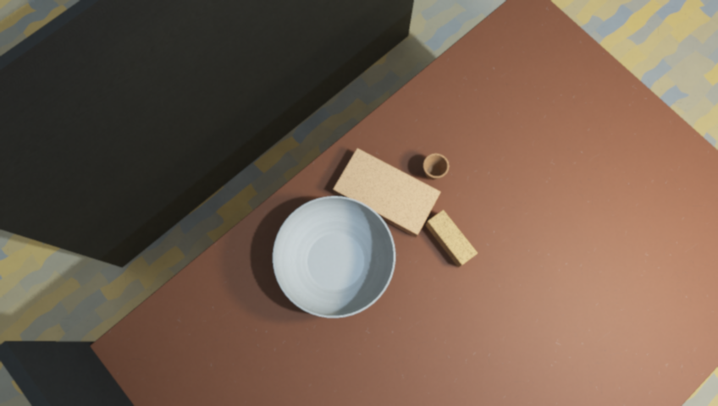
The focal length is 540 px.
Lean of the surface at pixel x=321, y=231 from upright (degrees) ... 63
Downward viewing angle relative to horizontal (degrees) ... 76
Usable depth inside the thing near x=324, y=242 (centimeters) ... 7.1
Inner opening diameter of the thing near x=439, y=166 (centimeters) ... 4.4
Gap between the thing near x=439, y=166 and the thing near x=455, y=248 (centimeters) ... 6.3
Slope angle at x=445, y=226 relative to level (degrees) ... 0
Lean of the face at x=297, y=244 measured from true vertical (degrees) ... 55
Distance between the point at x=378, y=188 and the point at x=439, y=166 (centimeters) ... 13.4
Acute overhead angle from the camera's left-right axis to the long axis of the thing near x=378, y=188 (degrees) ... 29
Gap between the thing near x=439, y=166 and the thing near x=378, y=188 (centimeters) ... 1.6
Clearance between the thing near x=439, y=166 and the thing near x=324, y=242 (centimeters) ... 13.3
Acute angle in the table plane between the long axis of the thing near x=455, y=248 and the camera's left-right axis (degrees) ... 54
